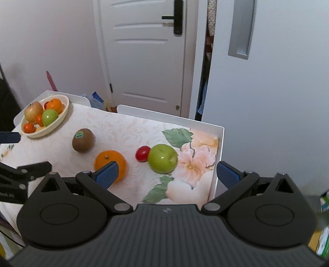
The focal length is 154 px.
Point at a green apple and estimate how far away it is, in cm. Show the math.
Location: (163, 158)
Endpoints: (147, 156), (177, 160)
Size in the image = sqrt((177 - 147)^2 + (160 - 156)^2) = 30 px
True size: about 5.4 cm
Distance from the camera = focal length * true size / size in the image = 154 * 5.4 / 30 = 27.7 cm
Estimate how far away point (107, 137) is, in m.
0.345
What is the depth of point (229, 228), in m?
0.044
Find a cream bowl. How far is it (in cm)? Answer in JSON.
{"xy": [60, 121], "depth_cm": 36.1}
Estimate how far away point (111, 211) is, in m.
0.054
